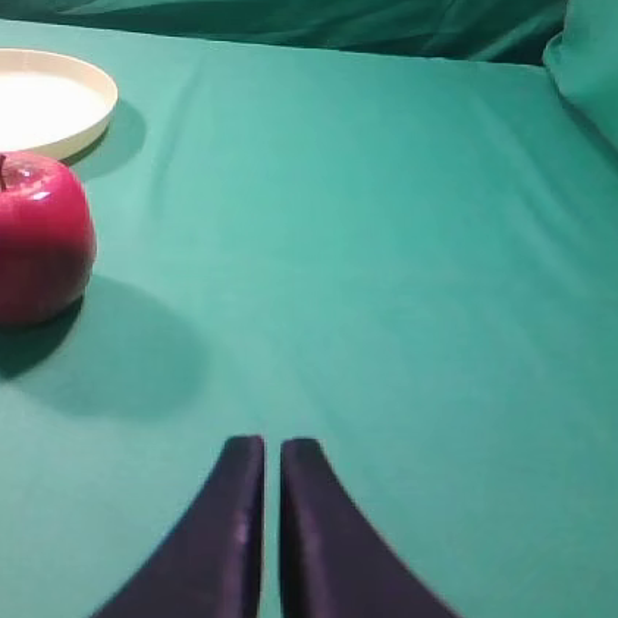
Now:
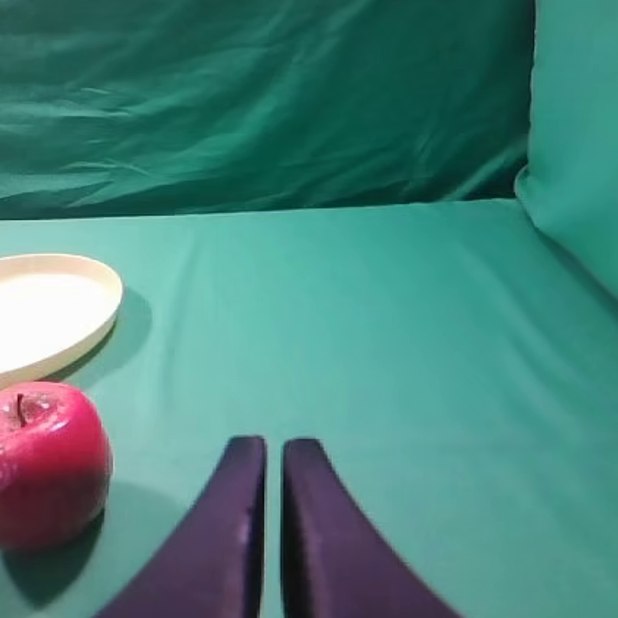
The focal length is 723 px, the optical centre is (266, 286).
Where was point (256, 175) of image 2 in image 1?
[271, 5]
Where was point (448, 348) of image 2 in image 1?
[455, 197]
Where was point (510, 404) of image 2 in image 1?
[512, 254]
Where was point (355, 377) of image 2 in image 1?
[356, 212]
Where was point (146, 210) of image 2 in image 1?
[148, 30]
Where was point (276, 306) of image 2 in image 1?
[280, 136]
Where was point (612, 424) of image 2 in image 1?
[614, 285]
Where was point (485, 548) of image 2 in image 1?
[470, 378]
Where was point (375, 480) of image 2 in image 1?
[365, 306]
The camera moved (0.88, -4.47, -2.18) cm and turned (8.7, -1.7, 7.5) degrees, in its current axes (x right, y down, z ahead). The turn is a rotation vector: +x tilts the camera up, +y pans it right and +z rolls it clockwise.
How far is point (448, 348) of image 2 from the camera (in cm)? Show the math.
Match in image 1: (455, 197)
Lens distortion: small
Corrected for the turn = (455, 197) rotated by (-8.7, 1.7, -7.5) degrees = (470, 281)
Disparity in y = 281 - 348 = -67 px
Pixels from centre = 281 - 286 = -5 px
Depth = (focal length × move down - pixels from centre × move ahead) / disparity = (723 × (-4.47) - (-5) × (-2.18)) / (-67) = (-3231.81 - 10.9) / (-67) = -3242.71 / (-67) = 48.4 cm
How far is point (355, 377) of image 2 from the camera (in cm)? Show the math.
Match in image 1: (356, 212)
Lens distortion: small
Corrected for the turn = (356, 212) rotated by (-8.7, 1.7, -7.5) degrees = (374, 309)
Disparity in y = 309 - 377 = -68 px
Pixels from centre = 309 - 286 = 23 px
Depth = (focal length × move down - pixels from centre × move ahead) / disparity = (723 × (-4.47) - 23 × (-2.18)) / (-68) = (-3231.81 - (-50.14)) / (-68) = -3181.67 / (-68) = 46.8 cm
